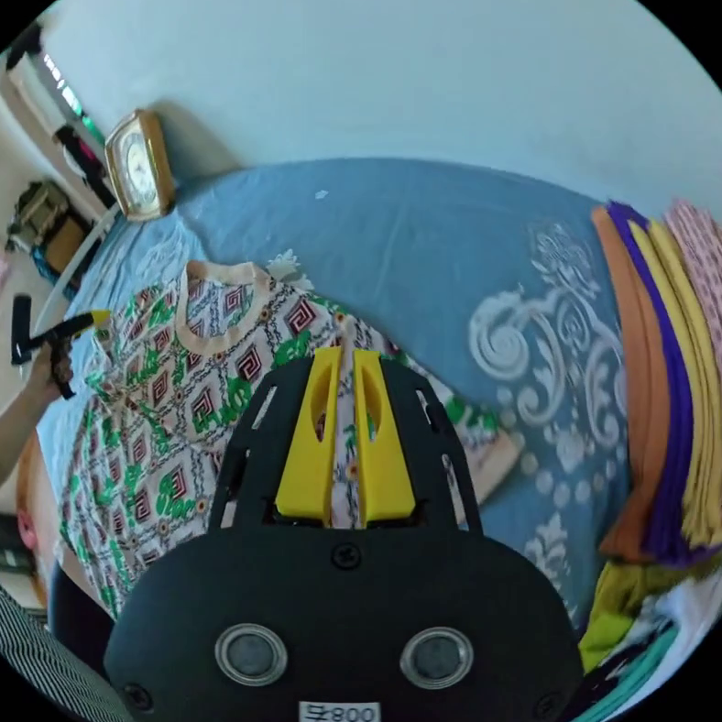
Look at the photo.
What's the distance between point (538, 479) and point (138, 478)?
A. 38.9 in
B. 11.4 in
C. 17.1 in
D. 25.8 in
D.
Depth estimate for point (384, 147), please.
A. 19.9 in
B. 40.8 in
A.
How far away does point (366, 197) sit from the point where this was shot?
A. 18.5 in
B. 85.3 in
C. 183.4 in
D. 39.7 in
A.
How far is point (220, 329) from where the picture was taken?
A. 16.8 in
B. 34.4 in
A.
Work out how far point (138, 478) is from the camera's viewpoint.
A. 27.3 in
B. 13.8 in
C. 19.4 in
B.
